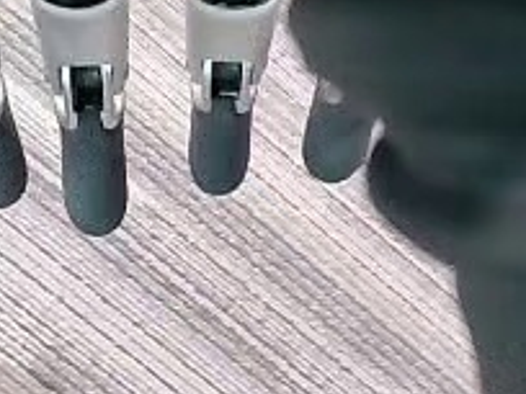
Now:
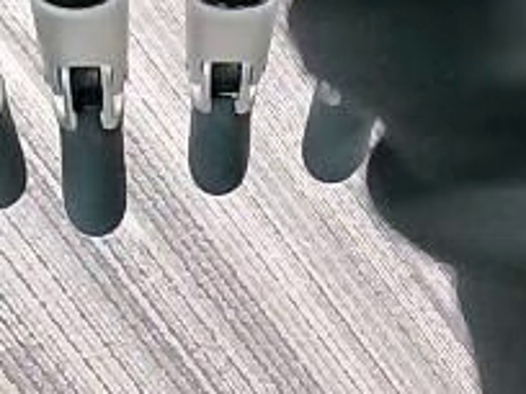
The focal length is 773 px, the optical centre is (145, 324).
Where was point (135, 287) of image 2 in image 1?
[151, 255]
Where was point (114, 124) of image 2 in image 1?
on the gripper
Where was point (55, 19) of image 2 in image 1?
on the gripper
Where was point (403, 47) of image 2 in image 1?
on the gripper
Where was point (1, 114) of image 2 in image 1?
on the gripper
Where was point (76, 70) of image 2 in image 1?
on the gripper
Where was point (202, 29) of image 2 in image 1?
on the gripper
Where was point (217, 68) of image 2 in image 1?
on the gripper
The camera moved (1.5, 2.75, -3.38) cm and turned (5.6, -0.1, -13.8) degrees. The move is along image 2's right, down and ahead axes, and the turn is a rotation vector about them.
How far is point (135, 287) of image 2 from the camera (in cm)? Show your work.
Match in image 1: (151, 255)
Lens distortion: small
Corrected for the turn = (151, 255) rotated by (-5.6, 0.1, 13.8) degrees = (159, 334)
Shift in y = 334 − 287 = 47 px
Pixels from centre = 334 − 324 = 10 px
Depth = (focal length × move down − pixels from centre × move ahead) ÷ shift = (773 × 2.75 − 10 × (-3.38)) ÷ 47 = (2125.75 − (-33.8)) ÷ 47 = 2159.55 ÷ 47 = 45.9 cm
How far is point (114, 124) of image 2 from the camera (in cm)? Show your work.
Match in image 1: it moves with the camera, so can't triangulate
Depth ≈ 14.1 cm
